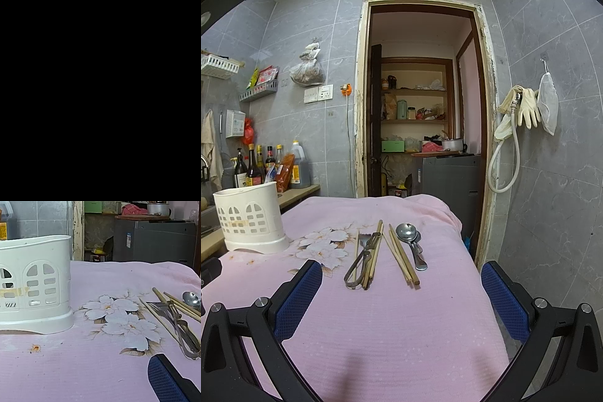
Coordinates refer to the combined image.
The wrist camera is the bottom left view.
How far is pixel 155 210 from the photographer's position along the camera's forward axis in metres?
1.54

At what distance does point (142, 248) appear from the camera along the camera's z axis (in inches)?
52.14

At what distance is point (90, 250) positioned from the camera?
85.05 inches

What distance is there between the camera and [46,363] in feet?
0.75

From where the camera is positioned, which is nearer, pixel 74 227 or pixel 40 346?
pixel 40 346

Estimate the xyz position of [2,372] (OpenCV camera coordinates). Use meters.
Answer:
(-0.106, 0.081, 0.206)

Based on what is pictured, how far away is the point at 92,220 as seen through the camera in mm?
2130

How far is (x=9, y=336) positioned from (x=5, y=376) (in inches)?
3.12

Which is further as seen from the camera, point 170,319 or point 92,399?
point 170,319

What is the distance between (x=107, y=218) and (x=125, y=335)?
2.05 meters

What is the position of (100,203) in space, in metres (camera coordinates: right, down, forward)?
(0.033, -0.940, 1.881)

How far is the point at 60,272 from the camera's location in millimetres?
268

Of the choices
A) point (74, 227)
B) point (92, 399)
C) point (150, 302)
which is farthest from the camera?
point (74, 227)

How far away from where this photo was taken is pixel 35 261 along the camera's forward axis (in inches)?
9.69

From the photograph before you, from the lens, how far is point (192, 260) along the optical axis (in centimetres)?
142.8

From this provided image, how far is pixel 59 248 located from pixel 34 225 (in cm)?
71.0

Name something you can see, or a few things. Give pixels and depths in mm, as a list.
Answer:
- white slotted utensil holder (10, 284): 248 mm

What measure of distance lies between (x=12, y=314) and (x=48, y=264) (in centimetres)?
8.4
